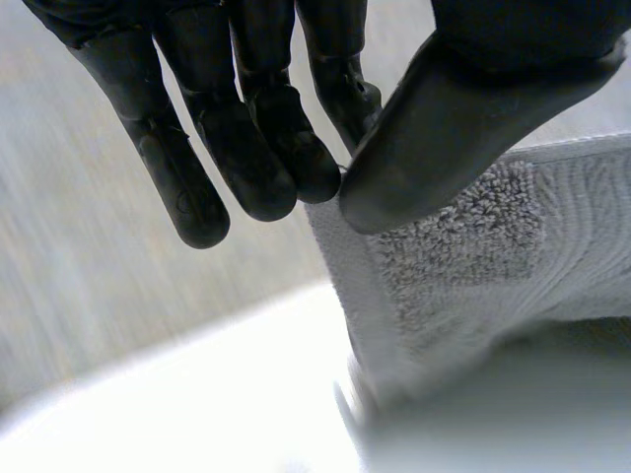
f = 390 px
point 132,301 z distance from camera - 52.9 cm
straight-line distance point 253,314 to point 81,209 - 26.7 cm
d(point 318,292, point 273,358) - 16.9 cm
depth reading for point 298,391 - 36.2 cm
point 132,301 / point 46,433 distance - 17.6 cm
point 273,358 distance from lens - 43.0 cm
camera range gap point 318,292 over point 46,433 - 17.9 cm
